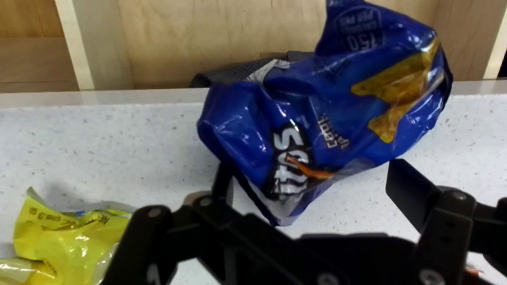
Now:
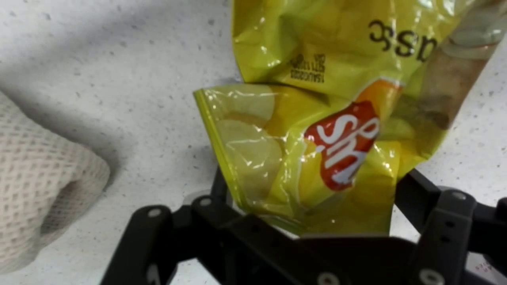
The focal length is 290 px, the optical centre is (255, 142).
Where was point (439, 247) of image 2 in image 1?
on the gripper
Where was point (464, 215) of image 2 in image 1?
on the gripper
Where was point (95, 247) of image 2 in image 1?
out of view
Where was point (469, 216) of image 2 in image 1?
on the gripper
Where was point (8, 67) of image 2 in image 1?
out of view
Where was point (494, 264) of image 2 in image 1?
on the gripper
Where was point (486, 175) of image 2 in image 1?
out of view
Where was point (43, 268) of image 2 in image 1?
out of view
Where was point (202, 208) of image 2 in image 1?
on the gripper
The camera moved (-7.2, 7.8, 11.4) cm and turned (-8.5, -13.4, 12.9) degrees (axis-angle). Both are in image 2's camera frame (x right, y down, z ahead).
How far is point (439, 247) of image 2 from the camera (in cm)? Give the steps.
In image 1: it moves with the camera, so can't triangulate
Estimated depth ≈ 8.2 cm
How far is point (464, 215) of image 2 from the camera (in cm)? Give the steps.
In image 1: it moves with the camera, so can't triangulate
Estimated depth ≈ 10.2 cm
